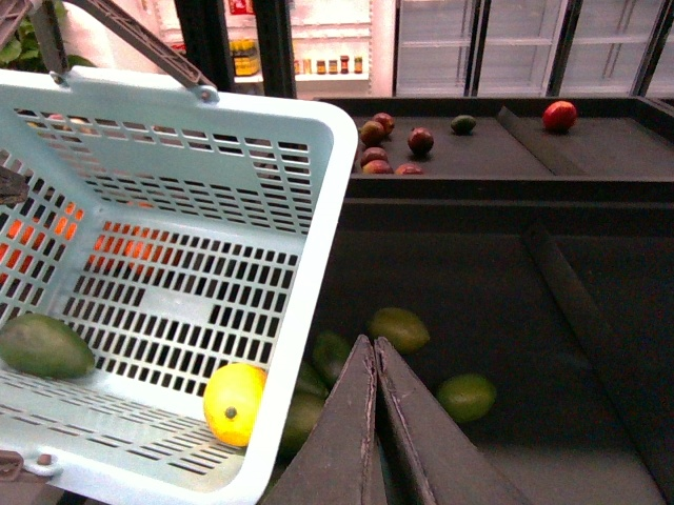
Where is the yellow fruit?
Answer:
The yellow fruit is in the pale slotted basket, to the right of a dark green fruit.
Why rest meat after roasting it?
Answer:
Resting lets the juices settle so the meat stays moist when it is cut.
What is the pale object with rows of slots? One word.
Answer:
Basket
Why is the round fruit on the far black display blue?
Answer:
It isn't blue; the round fruit on the far black display is red.
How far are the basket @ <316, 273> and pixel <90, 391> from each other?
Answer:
As the crow flies, the basket @ <316, 273> to pixel <90, 391> is 29.4 centimetres.
